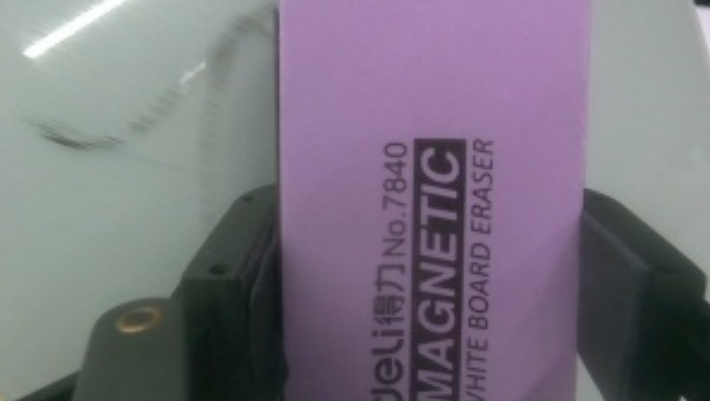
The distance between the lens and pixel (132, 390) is 2 inches.
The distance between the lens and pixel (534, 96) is 3 inches.
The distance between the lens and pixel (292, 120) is 3 inches.
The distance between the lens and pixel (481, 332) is 3 inches.
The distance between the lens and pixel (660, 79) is 7 inches.
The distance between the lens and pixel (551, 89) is 3 inches.
